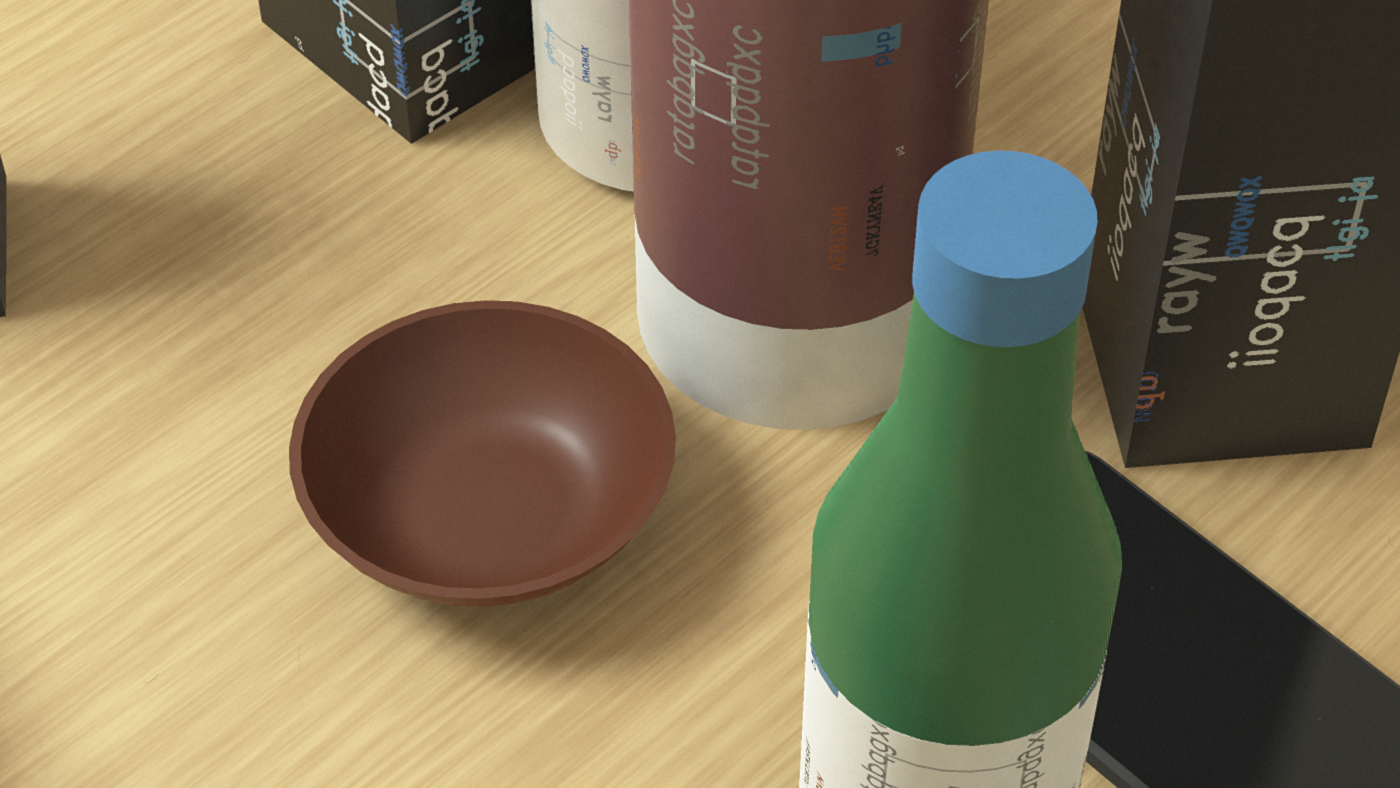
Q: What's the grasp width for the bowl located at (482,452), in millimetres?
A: about 97 millimetres
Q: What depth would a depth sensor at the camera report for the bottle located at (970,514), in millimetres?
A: about 493 millimetres
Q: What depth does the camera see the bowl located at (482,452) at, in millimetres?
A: about 719 millimetres
